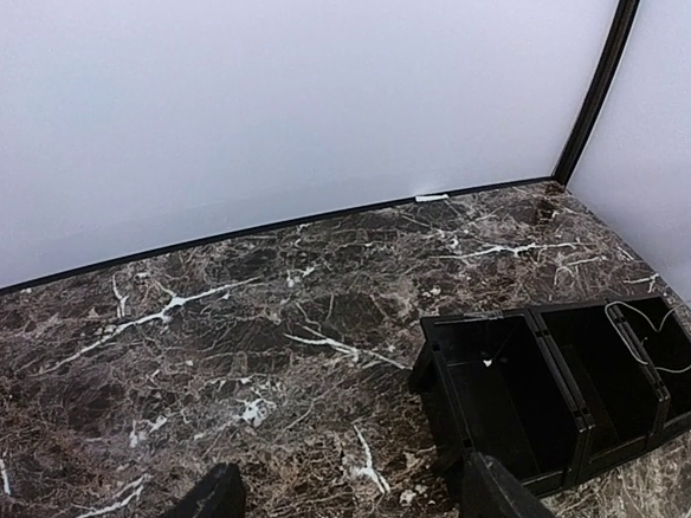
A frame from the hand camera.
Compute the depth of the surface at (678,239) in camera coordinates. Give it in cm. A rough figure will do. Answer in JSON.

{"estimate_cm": 59}

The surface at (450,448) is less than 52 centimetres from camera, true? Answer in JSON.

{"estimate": true}

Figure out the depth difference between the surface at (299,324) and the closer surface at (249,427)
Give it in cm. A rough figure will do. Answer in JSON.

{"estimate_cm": 9}

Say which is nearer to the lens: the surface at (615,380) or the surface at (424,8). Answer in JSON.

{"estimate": "surface at (615,380)"}

